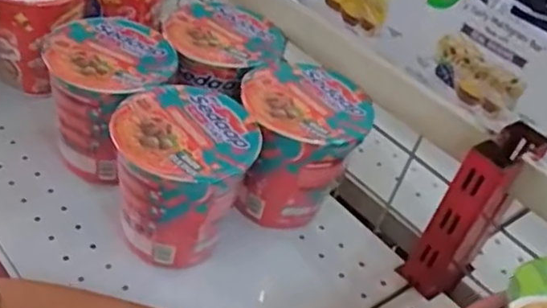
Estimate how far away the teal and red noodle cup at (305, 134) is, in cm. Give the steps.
Edges: (286, 61), (286, 229)
True span: about 14.5 cm
Span in pixels = 229 - 61 = 168 px
Focal length: about 620 px
Distance = focal length * true span / span in pixels = 620 * 14.5 / 168 = 53.5 cm
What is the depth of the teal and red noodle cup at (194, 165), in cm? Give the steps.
Edges: (182, 85), (182, 269)
True span: about 14.5 cm
Span in pixels = 269 - 85 = 184 px
Distance = focal length * true span / span in pixels = 620 * 14.5 / 184 = 48.9 cm
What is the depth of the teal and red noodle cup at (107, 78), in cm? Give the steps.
Edges: (109, 17), (109, 184)
True span: about 14.3 cm
Span in pixels = 184 - 17 = 167 px
Distance = focal length * true span / span in pixels = 620 * 14.3 / 167 = 53.1 cm
